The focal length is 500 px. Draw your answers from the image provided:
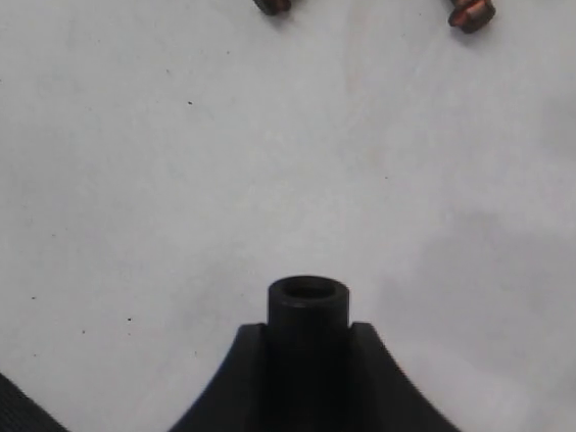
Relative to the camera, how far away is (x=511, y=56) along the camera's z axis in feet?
0.71

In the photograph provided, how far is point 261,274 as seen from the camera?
0.23 meters

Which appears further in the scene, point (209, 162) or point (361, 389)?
point (209, 162)

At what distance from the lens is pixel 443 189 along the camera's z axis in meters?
0.22

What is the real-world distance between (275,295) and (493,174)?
14.8 cm

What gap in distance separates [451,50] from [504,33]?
0.90 inches

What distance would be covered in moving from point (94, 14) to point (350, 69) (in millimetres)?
126

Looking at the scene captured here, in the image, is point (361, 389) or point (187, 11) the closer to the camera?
point (361, 389)

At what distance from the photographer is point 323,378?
0.339ft

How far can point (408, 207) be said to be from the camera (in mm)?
222

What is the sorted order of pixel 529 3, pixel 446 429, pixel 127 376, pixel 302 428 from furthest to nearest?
pixel 127 376, pixel 529 3, pixel 302 428, pixel 446 429

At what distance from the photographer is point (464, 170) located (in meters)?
0.22

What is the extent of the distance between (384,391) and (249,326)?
0.04m

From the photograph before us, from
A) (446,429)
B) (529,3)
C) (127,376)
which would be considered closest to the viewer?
(446,429)

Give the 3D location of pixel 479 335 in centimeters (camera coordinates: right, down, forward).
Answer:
(8.3, 5.2, 21.9)

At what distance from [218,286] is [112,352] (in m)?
0.06

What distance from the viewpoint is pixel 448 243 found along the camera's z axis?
220 millimetres

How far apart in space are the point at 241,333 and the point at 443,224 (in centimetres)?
13.7

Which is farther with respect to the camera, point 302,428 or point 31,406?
point 31,406

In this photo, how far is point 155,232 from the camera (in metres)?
0.24

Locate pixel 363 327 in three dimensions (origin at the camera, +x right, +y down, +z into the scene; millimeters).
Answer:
(17, 25, 114)

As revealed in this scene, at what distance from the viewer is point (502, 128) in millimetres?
216

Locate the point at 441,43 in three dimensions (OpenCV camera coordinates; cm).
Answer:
(6.8, -7.6, 21.9)
